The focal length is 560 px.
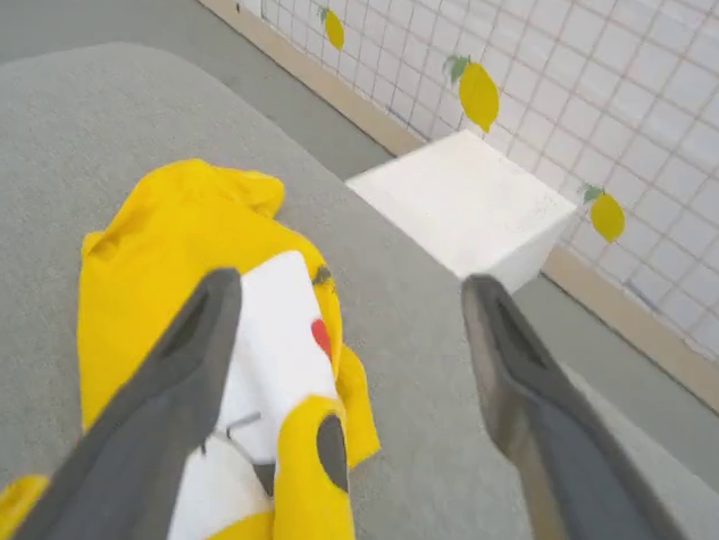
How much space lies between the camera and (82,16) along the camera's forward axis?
1.216 metres

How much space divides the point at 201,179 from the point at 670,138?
0.583 m

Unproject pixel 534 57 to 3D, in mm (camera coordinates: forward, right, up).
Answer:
(753, 237, 289)

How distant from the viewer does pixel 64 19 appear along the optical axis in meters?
1.193

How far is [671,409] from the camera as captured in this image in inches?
31.06

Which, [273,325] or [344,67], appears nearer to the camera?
[273,325]

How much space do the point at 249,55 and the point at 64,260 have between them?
1008mm

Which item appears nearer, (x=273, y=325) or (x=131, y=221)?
(x=273, y=325)

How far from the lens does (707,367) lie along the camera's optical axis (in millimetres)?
768

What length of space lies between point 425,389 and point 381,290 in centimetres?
7.2

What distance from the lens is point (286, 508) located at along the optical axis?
20.5 cm

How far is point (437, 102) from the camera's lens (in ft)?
2.982

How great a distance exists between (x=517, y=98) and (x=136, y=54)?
20.72 inches

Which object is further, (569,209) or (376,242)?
(569,209)

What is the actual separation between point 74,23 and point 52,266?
114.1cm

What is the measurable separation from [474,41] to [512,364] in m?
0.815

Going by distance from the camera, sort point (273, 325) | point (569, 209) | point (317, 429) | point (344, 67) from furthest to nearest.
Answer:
point (344, 67)
point (569, 209)
point (273, 325)
point (317, 429)

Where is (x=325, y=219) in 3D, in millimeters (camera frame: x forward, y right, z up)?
(391, -24, 35)

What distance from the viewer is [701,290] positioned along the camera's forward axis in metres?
0.729

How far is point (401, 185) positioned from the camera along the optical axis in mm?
776

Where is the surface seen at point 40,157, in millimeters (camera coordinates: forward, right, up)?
(379, -227, 80)

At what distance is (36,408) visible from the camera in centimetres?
25.8

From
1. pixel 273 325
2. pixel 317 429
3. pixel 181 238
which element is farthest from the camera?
pixel 181 238
